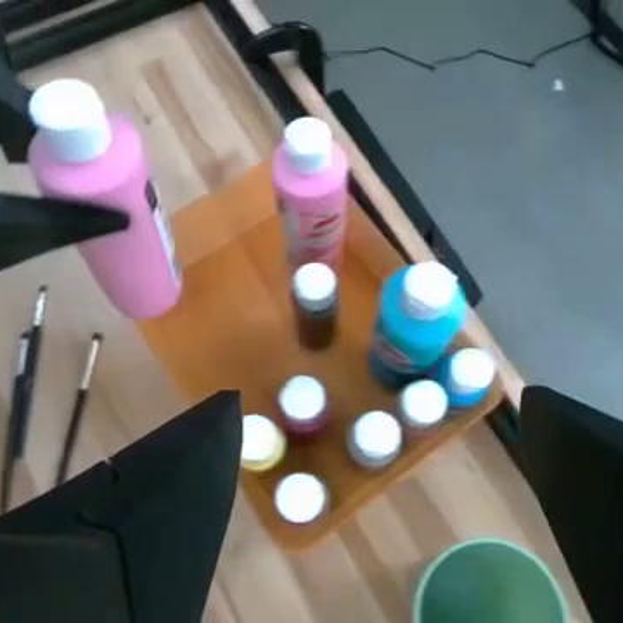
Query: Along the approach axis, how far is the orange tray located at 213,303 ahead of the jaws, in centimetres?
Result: 34.4 cm.
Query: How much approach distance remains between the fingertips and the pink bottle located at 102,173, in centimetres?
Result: 15.3 cm.
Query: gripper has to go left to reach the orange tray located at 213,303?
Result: Yes.
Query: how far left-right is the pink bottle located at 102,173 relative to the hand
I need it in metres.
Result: 0.114 m to the left.
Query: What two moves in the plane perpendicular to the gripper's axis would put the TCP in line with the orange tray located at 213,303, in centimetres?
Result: 11.5 cm to the left; 10.3 cm down.
